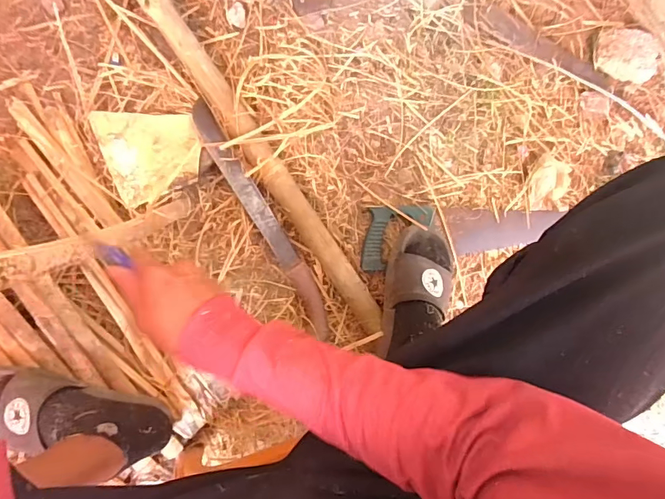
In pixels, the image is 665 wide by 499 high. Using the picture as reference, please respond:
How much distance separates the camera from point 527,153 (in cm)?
72.7

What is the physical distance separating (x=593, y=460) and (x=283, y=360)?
0.222 meters

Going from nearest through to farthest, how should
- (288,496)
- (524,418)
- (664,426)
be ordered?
(524,418) → (288,496) → (664,426)

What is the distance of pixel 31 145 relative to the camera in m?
0.685

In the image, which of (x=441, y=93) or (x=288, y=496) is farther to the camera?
(x=441, y=93)

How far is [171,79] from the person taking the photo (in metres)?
0.705

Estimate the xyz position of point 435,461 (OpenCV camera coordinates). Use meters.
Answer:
(0.074, 0.150, 0.314)

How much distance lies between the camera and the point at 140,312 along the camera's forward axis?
1.290 feet

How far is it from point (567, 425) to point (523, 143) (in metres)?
0.568

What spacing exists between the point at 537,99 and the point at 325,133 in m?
0.370

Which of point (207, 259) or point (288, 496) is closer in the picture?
point (288, 496)

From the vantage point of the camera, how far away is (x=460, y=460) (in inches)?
12.06

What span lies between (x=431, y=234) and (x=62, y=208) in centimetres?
54.3

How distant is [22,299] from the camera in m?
0.637

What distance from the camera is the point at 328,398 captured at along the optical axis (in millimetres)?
347

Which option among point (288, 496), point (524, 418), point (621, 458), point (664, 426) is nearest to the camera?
point (621, 458)

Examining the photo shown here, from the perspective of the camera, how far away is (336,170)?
721 millimetres

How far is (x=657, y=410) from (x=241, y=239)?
2.403 feet

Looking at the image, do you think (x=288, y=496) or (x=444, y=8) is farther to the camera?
(x=444, y=8)

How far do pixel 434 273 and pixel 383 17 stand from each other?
0.449 metres

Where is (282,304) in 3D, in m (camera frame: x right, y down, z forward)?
(-0.077, 0.086, 0.703)

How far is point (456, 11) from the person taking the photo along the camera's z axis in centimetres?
73.9

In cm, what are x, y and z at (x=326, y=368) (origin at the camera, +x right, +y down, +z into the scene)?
(-0.4, 9.5, 35.8)
